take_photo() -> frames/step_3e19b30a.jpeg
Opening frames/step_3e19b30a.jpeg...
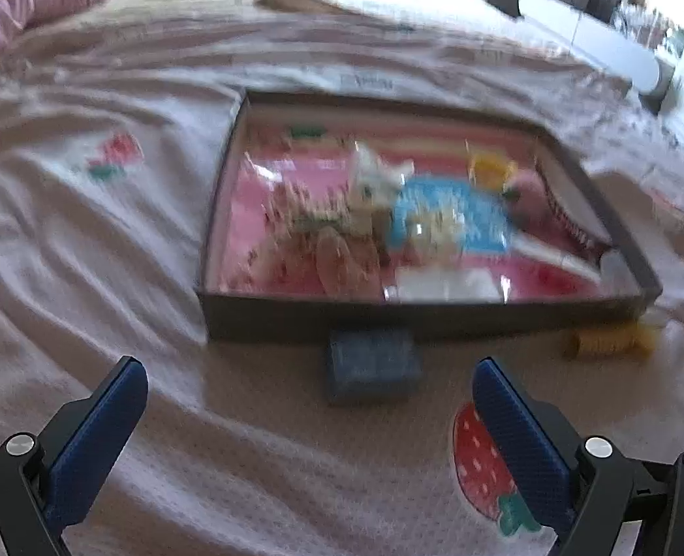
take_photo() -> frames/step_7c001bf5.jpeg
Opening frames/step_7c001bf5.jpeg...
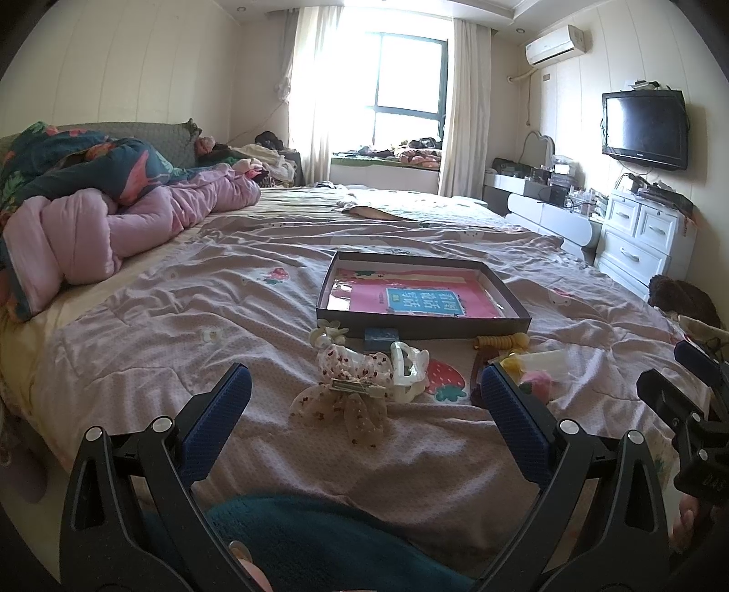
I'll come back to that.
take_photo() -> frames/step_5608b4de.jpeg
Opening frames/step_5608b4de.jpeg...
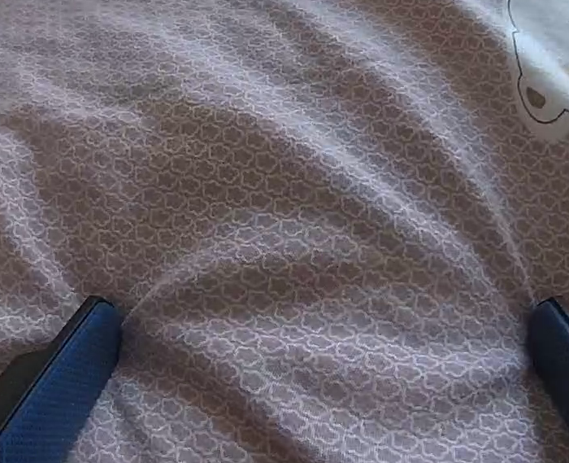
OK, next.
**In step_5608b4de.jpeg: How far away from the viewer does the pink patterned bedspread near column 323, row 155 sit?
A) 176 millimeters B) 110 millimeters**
B

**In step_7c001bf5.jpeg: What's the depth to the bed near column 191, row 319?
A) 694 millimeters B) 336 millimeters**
B

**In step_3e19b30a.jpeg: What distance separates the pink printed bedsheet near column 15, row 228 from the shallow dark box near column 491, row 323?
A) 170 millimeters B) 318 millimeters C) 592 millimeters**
B

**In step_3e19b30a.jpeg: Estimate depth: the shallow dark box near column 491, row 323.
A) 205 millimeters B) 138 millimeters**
A

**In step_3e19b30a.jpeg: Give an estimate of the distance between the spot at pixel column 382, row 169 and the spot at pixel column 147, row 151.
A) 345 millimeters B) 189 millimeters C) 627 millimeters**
B

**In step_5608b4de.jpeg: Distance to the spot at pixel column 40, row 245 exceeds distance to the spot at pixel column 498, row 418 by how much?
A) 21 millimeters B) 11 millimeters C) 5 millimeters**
A

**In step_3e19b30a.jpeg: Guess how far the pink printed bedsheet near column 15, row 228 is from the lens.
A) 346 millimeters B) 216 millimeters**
B

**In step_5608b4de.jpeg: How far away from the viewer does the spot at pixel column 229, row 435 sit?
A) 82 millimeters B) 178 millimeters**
A

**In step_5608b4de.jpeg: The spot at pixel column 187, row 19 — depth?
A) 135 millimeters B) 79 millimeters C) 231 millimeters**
A

